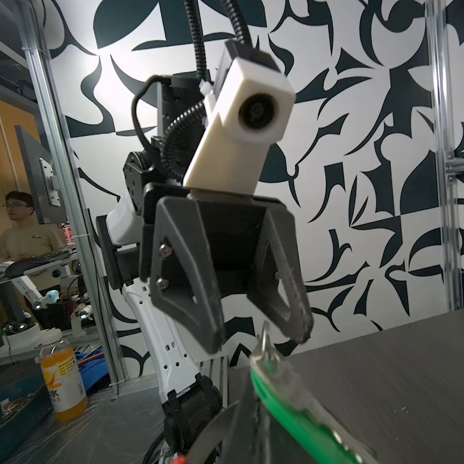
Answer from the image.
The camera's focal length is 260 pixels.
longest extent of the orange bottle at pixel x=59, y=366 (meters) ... 0.18
